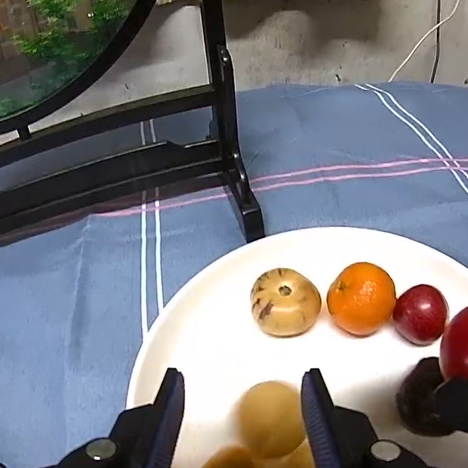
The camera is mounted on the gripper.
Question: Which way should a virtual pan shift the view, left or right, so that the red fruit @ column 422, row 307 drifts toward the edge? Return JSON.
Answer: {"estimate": "left"}

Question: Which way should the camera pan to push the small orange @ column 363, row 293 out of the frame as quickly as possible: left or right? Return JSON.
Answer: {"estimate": "left"}

